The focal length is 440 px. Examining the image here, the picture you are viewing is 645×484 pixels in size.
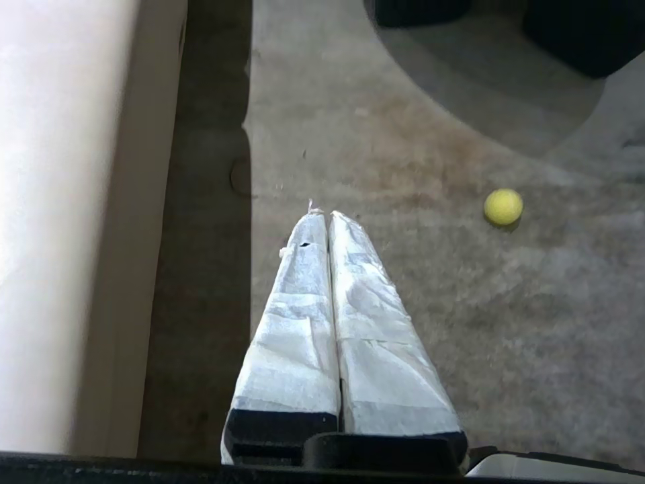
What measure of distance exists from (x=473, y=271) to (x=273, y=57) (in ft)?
2.052

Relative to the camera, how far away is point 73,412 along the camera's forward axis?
0.257 metres

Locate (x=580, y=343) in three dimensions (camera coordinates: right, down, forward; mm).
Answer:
(446, 177, 787)

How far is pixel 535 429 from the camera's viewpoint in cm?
71.3

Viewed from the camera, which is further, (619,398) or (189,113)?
(189,113)

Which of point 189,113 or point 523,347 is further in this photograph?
point 189,113

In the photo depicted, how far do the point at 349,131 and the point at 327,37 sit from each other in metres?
0.275

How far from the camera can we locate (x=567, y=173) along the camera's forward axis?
94.8 centimetres

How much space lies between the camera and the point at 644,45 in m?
0.976

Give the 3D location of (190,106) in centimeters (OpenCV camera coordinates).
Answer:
(-27.4, -27.9, 88.1)

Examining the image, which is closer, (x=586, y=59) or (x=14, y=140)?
(x=14, y=140)

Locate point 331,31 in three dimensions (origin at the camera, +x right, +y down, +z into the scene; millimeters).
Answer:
(19, -493, 1033)

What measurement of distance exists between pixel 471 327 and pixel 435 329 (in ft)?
0.215

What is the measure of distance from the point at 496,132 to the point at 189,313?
736 mm

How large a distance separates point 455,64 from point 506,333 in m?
0.629

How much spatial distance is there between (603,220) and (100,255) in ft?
3.076

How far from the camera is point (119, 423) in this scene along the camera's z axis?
37.7cm

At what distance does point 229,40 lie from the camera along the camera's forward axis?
3.199 feet

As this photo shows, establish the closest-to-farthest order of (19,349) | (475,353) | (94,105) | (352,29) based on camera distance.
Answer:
(19,349), (94,105), (475,353), (352,29)

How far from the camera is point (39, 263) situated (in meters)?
0.273

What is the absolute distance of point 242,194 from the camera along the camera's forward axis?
0.812 meters

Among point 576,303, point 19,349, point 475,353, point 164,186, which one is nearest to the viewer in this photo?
point 19,349

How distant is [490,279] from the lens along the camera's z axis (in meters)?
0.815
